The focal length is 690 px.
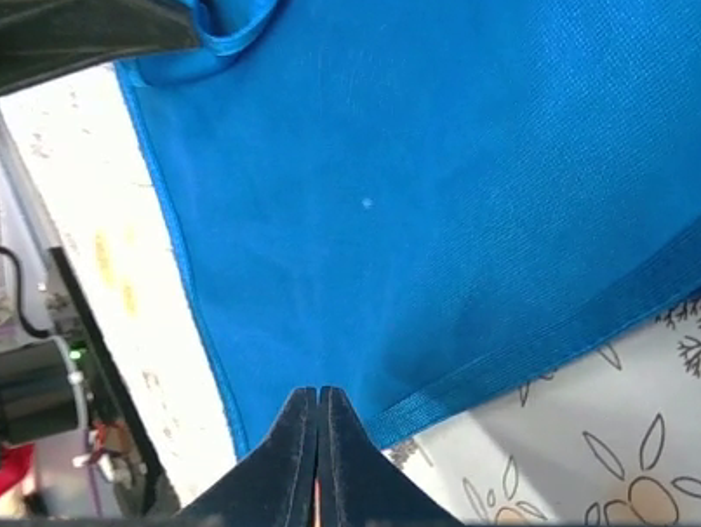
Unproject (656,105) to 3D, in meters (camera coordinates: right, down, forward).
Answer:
(0.046, -0.023, 0.105)

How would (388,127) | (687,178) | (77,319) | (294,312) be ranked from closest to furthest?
(687,178) < (388,127) < (294,312) < (77,319)

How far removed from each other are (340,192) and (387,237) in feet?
0.073

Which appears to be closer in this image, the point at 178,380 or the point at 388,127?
the point at 388,127

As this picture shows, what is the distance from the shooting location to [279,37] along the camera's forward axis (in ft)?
0.628

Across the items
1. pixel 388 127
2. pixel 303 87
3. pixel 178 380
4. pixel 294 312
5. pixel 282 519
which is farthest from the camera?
pixel 178 380

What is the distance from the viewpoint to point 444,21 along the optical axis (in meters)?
0.140

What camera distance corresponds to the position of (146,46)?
214 mm

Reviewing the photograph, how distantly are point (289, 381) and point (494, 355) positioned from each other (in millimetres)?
94

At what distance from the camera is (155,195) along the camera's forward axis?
292 mm

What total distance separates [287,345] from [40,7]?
0.121m

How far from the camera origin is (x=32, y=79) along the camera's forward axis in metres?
0.216

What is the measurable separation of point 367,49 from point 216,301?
12.4 cm

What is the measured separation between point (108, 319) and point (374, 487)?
1.105ft

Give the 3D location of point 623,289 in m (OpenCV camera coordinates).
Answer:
(0.044, 0.004, 0.112)

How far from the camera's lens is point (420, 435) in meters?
0.169

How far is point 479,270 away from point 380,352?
1.68 inches

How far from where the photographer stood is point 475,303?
0.140 meters

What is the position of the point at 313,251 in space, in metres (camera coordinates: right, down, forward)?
(-0.010, -0.003, 0.193)

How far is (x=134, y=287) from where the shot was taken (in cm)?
34.1

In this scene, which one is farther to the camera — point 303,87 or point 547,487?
point 303,87

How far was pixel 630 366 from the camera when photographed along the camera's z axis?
0.387 ft

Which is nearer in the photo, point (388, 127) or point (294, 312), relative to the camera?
point (388, 127)
